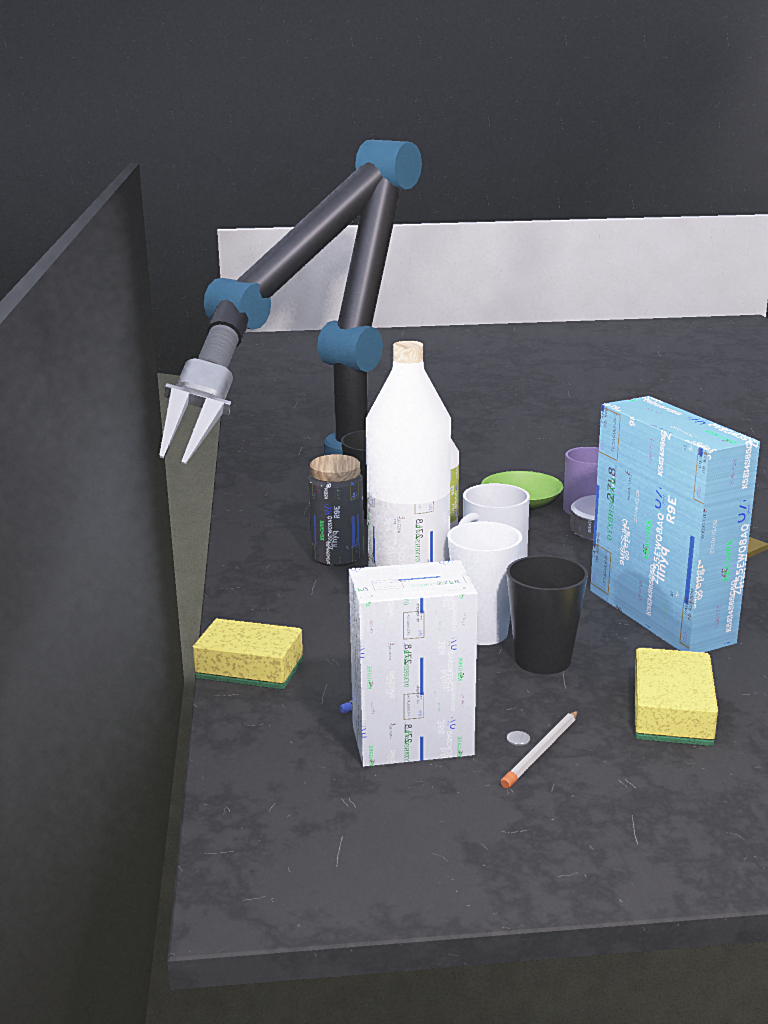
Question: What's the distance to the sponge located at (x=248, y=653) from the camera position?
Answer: Its depth is about 1.17 metres.

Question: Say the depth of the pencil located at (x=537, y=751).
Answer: I'd say 1.06 metres.

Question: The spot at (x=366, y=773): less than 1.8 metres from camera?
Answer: yes

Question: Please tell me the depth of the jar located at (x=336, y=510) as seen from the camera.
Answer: I'd estimate 1.41 metres.

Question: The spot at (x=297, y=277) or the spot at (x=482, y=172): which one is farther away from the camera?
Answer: Looks like the spot at (x=482, y=172).

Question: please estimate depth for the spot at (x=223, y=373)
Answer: Around 1.58 metres.

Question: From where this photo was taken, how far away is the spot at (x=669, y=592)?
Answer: It's about 1.24 metres away.

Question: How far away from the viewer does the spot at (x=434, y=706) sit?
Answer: Maybe 1.04 metres.

